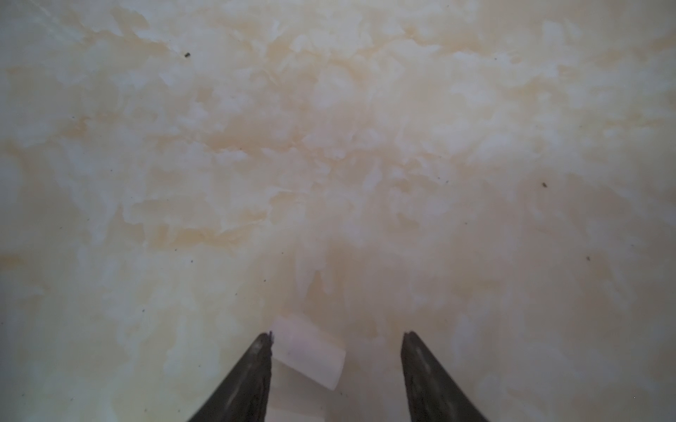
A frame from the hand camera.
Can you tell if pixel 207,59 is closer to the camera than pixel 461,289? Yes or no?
No.
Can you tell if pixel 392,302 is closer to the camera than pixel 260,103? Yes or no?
Yes.
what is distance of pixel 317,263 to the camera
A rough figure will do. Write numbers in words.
Five inches.
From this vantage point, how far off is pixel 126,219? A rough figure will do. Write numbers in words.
Five inches.
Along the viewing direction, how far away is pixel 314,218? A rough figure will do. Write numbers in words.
Five inches.
